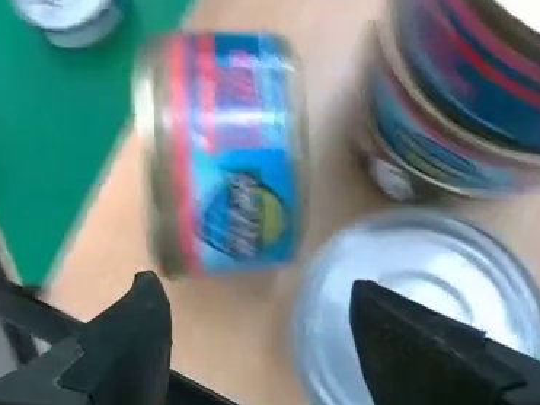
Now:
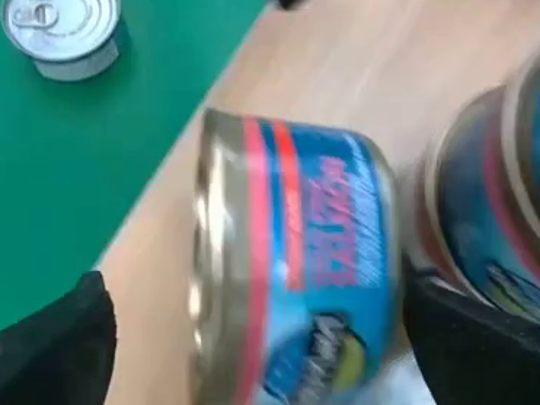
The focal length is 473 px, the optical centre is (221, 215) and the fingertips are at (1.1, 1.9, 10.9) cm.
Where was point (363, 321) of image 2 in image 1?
[272, 175]
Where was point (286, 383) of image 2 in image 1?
[220, 235]
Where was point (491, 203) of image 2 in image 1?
[384, 80]
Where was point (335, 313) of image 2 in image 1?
[247, 171]
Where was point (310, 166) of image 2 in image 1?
[222, 59]
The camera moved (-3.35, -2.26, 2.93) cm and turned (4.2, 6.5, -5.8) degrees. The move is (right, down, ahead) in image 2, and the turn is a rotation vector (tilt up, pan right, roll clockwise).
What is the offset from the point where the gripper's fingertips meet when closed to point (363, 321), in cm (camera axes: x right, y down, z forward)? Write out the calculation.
Match in image 1: (272, 175)
Lens distortion: small
With the camera's turn undone = (272, 175) rotated by (-4.2, -6.5, 5.8) degrees = (220, 212)
Shift in x = 220 - 363 = -143 px
Pixels from centre = 220 - 221 = -1 px
Depth = (focal length * move right - pixels from centre * move ahead) / shift = (473 * (-3.35) - (-1) * 2.93) / (-143) = (-1584.55 - (-2.93)) / (-143) = -1581.62 / (-143) = 11.1 cm
Right of the camera = (x - centre x) * depth / focal length = (363 - 221) * 11.1 / 473 = 3.3 cm
Down from the camera = (y - centre y) * depth / focal length = (321 - 215) * 11.1 / 473 = 2.5 cm
Offset = (right, down, depth) - fingertips = (3.3, 2.5, 11.1) - (1.1, 1.9, 10.9) = (2.2, 0.6, 0.2) cm
Between the fingers? maybe
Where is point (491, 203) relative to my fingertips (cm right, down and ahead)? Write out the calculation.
Match in image 1: (384, 80)
Lens distortion: small
With the camera's turn undone = (384, 80) rotated by (-4.2, -6.5, 5.8) degrees = (334, 134)
Shift in x = 334 - 491 = -157 px
Pixels from centre = 334 - 221 = 113 px
Depth = (focal length * move right - pixels from centre * move ahead) / shift = (473 * (-3.35) - 113 * 2.93) / (-157) = (-1584.55 - 331.09) / (-157) = -1915.64 / (-157) = 12.2 cm
Right of the camera = (x - centre x) * depth / focal length = (491 - 221) * 12.2 / 473 = 7.0 cm
Down from the camera = (y - centre y) * depth / focal length = (203 - 215) * 12.2 / 473 = -0.3 cm
Offset = (right, down, depth) - fingertips = (7.0, -0.3, 12.2) - (1.1, 1.9, 10.9) = (5.9, -2.2, 1.3) cm
Between the fingers? no
